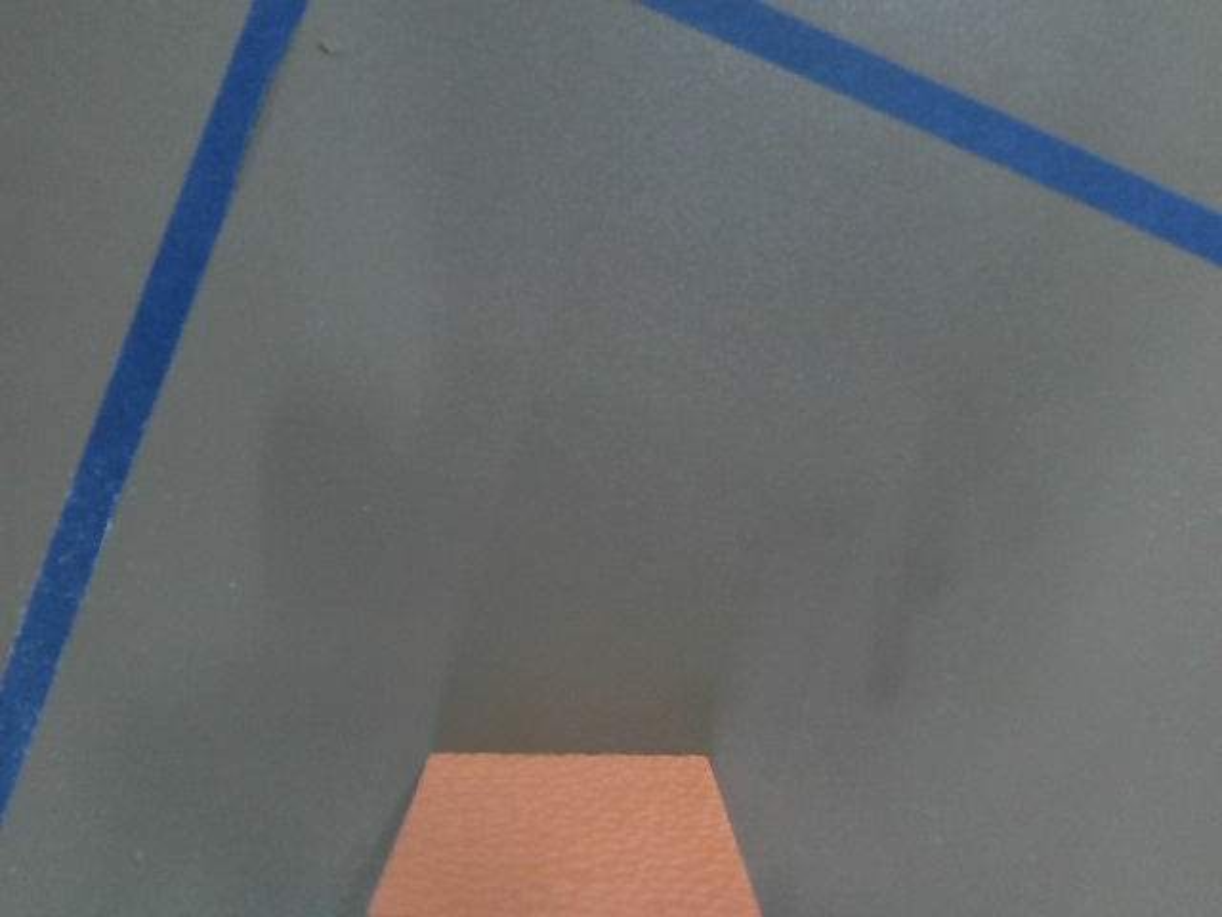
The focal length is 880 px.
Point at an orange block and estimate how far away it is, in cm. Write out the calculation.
Location: (562, 841)
Edges: (400, 834), (732, 834)
Size in the image = 732 - 400 = 332 px
Actual size ~ 5.9 cm
Depth = focal length * actual size / size in the image = 880 * 5.9 / 332 = 15.6 cm
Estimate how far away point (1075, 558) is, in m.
0.194
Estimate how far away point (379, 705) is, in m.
0.189
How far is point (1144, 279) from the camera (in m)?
0.189
